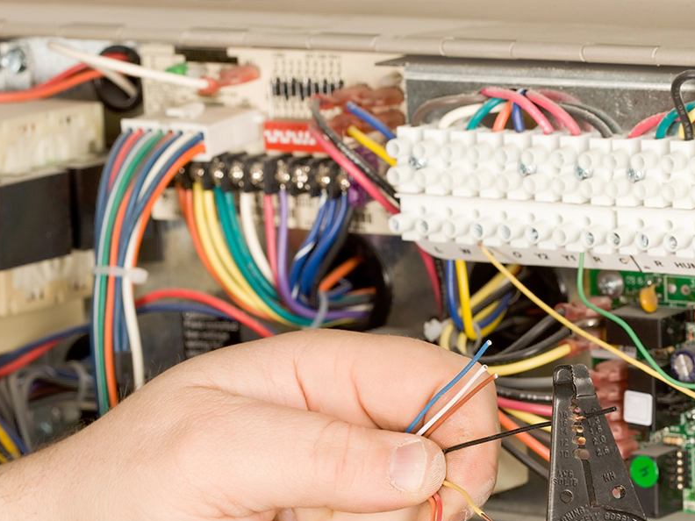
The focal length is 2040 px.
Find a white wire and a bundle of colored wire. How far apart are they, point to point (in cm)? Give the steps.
White wire: at (132, 263), depth ≈ 82.1 cm
Bundle of colored wire: at (123, 241), depth ≈ 82.1 cm
Gap in the image plane ≈ 0.9 cm
Depth gap = 82.1 - 82.1 = 0.0 cm
Straight-line distance = sqrt(gap in the image plane^2 + depth gap^2) = sqrt(0.9^2 + 0.0^2) = 0.9 cm
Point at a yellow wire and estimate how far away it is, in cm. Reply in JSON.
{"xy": [598, 341], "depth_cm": 72.8}
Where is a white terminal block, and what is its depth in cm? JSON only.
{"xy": [625, 199], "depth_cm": 70.3}
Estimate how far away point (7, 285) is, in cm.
84.9
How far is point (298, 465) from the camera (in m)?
0.646
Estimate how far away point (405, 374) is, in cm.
67.6
